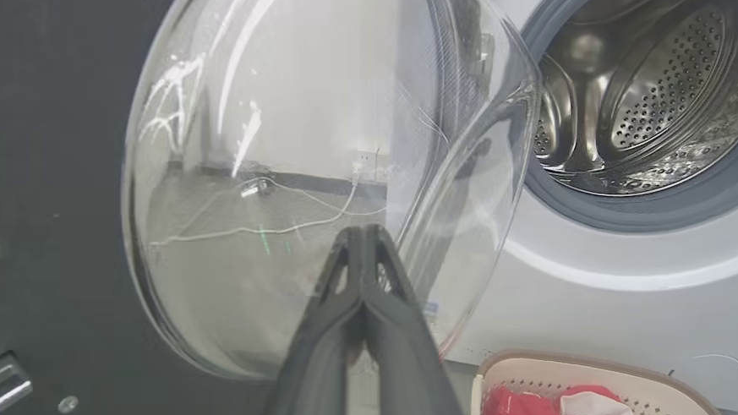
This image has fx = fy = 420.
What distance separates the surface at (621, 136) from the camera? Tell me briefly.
Estimated at 831 mm.

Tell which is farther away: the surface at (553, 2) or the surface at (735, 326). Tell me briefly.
Probably the surface at (735, 326).

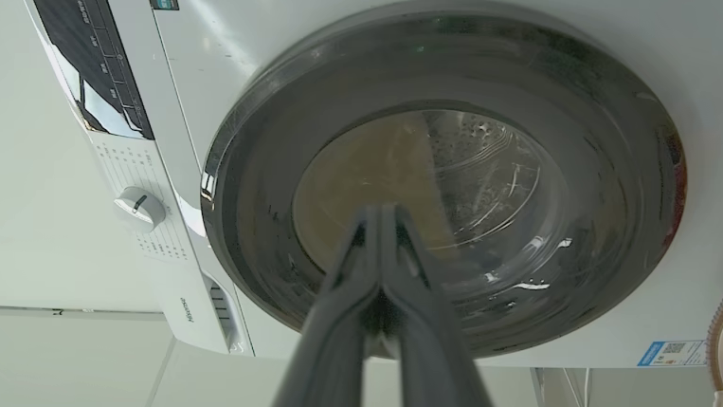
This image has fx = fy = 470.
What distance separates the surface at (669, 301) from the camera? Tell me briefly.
Estimated at 593 mm.

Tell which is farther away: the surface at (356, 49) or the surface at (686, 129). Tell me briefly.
Probably the surface at (686, 129).

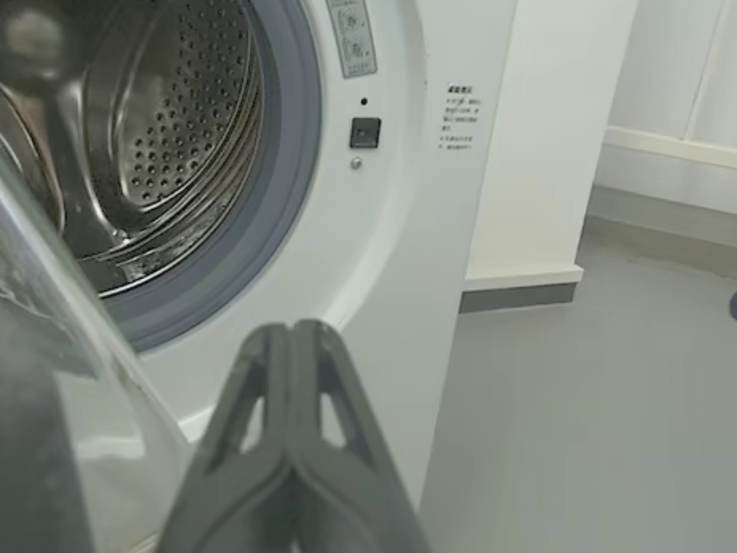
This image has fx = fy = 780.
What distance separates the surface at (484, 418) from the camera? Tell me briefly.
Estimated at 1129 mm.

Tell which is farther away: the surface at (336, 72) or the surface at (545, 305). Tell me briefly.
Probably the surface at (545, 305).

